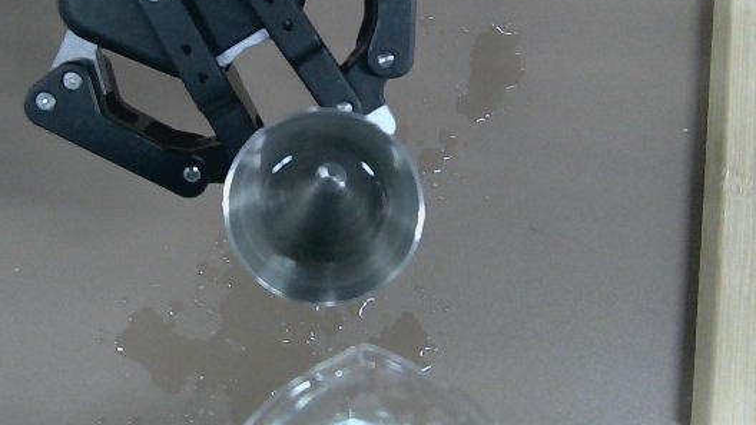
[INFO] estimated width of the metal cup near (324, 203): 5 centimeters.
